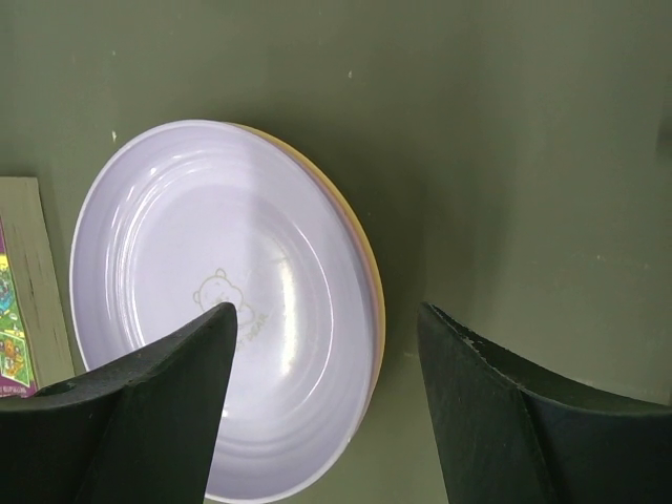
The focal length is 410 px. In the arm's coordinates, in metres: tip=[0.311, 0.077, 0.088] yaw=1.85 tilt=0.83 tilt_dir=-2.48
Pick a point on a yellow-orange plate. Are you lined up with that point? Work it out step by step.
Yellow-orange plate: at (380, 305)
Going straight down, the gripper lands at: (355, 293)
Error right in the image ≈ 0.009 m
Error up in the image ≈ -0.007 m
Image right, in the arm's axes = (cos(yaw), sin(yaw)) = (cos(1.85), sin(1.85)) = (-0.276, 0.961)
Image up, in the arm's axes = (-sin(yaw), cos(yaw)) = (-0.961, -0.276)
Move = error right × image right + error up × image up = 0.009 × (-0.276, 0.961) + (-0.007) × (-0.961, -0.276) = (0.004, 0.011) m
New position = tip + move = (0.311, 0.077) + (0.004, 0.011) = (0.315, 0.088) m
Distance to move = √(0.004² + 0.011²) = 0.012 m
Lined up (within 0.02 m)? 0.012 < 0.02, so yes
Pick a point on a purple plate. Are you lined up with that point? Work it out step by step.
Purple plate: at (209, 285)
Going straight down, the gripper lands at: (355, 293)
Error right in the image ≈ -0.095 m
Error up in the image ≈ -0.007 m
Image right, in the arm's axes = (cos(yaw), sin(yaw)) = (cos(1.85), sin(1.85)) = (-0.276, 0.961)
Image up, in the arm's axes = (-sin(yaw), cos(yaw)) = (-0.961, -0.276)
Move = error right × image right + error up × image up = -0.095 × (-0.276, 0.961) + (-0.007) × (-0.961, -0.276) = (0.033, -0.089) m
New position = tip + move = (0.311, 0.077) + (0.033, -0.089) = (0.344, -0.012) m
Distance to move = √(0.033² + (-0.089)²) = 0.095 m
Lined up (within 0.02 m)? 0.095 ≥ 0.02, so no
